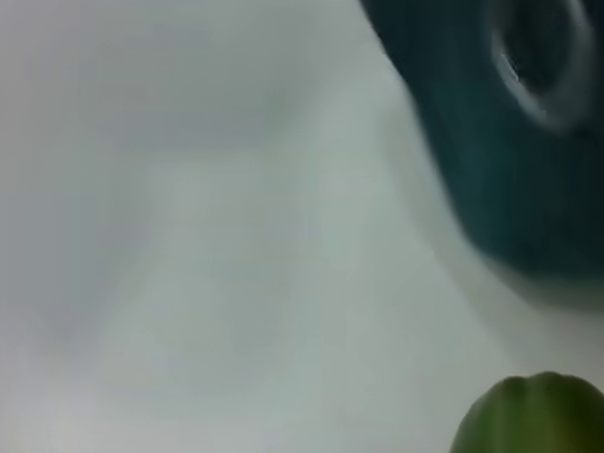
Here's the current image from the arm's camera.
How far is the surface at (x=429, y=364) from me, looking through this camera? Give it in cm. 22.1 cm
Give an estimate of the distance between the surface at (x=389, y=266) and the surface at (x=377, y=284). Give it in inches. 0.2 in
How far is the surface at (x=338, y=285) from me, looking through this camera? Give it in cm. 23.6 cm
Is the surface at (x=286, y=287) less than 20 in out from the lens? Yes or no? yes
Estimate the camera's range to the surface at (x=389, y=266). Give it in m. 0.237 m
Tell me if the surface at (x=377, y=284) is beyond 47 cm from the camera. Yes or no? no
